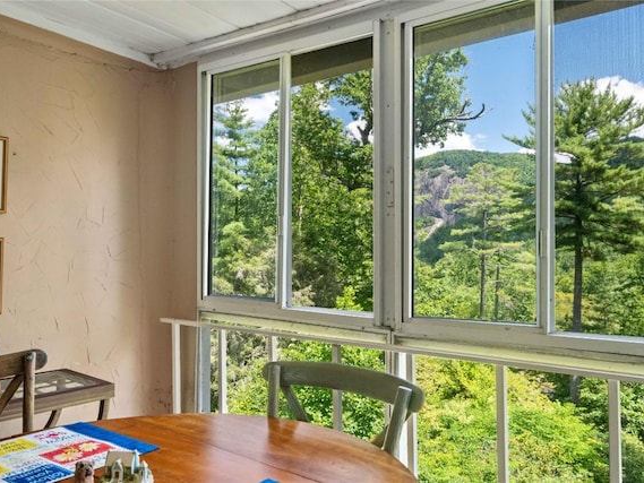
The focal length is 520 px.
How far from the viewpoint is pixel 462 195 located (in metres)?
2.10

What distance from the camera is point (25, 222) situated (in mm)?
2397

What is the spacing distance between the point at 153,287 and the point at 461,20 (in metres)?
2.12

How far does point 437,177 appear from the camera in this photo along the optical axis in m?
2.17

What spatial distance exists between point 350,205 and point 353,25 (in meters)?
0.82

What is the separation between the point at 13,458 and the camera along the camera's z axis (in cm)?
115

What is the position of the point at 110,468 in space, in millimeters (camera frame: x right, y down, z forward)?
(-402, 432, 977)

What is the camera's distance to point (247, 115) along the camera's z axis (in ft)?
9.14

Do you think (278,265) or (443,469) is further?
(278,265)

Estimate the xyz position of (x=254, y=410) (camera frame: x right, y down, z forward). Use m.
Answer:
(-0.36, 0.89, 2.70)

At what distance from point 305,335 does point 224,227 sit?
33.7 inches

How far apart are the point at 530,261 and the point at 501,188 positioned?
30 cm

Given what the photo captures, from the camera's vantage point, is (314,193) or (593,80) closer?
(593,80)

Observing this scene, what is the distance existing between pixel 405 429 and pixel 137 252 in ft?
5.70

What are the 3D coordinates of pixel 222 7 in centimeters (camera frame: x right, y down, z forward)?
(-46, -108, 236)

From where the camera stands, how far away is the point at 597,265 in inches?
71.4

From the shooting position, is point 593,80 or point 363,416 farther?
point 363,416

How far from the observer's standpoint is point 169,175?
304 centimetres

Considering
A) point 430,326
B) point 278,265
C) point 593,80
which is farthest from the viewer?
point 278,265

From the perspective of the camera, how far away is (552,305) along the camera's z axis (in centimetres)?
189

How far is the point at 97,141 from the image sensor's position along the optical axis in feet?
8.90

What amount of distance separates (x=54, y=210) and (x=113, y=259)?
0.41m

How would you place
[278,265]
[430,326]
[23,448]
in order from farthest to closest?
[278,265], [430,326], [23,448]
